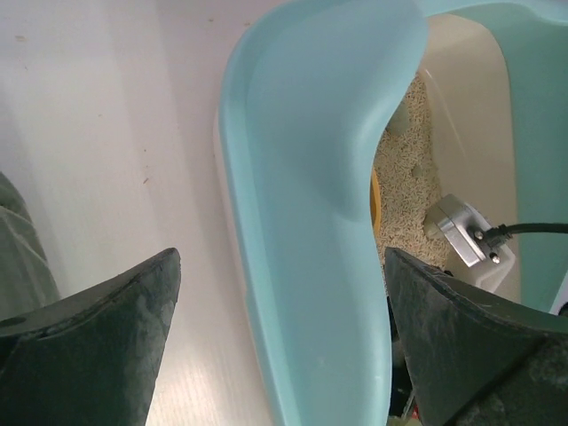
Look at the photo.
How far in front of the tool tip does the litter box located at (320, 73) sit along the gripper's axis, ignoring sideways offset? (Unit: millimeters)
72
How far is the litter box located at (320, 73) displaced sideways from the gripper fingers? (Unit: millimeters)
right 19
